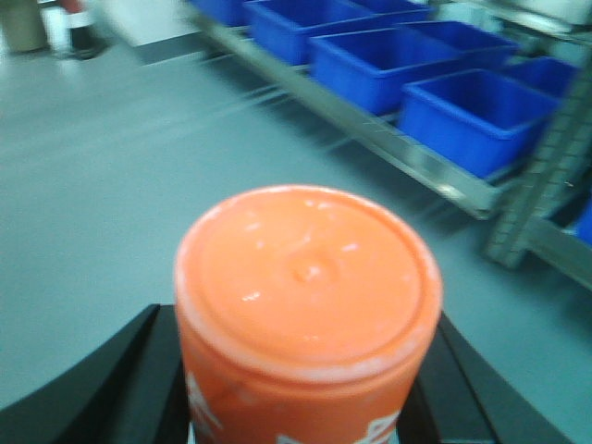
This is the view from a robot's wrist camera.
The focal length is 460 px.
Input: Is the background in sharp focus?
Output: No, the background looks soft and blurry.
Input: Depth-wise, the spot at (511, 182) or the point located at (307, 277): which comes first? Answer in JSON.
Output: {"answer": "point located at (307, 277)"}
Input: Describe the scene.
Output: A rounded orange object, lighter on top, is close to the camera between the dark gripper fingers. Behind it is a smooth grey surface, with blue bins on a metal rack at the upper right. Parts of a few other objects show at the top left.
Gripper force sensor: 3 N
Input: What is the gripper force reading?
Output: 3 N
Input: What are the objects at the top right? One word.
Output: Bins
